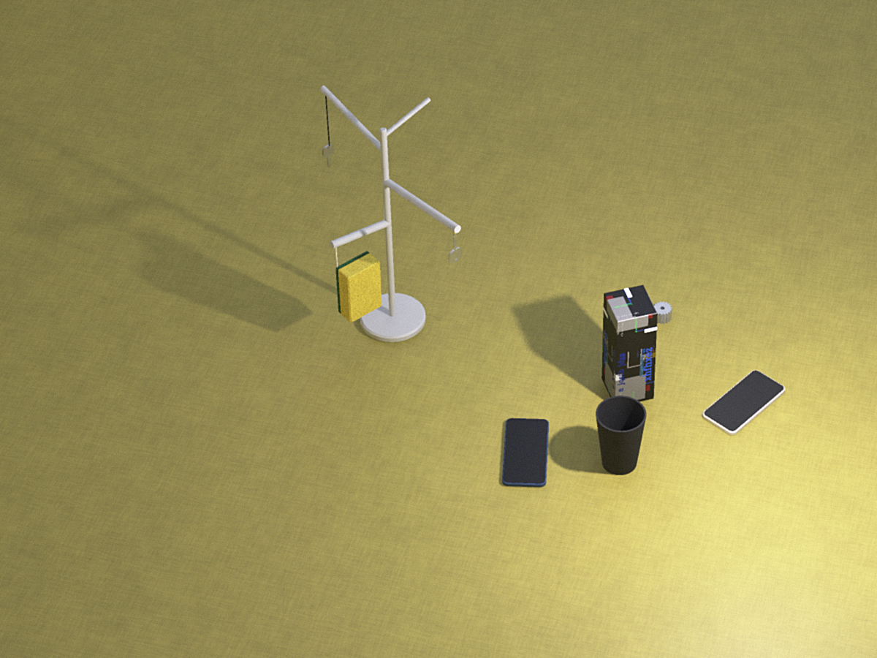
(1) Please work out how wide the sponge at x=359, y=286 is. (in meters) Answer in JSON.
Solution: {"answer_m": 0.07}
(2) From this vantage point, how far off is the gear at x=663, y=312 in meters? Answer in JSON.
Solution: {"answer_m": 4.46}
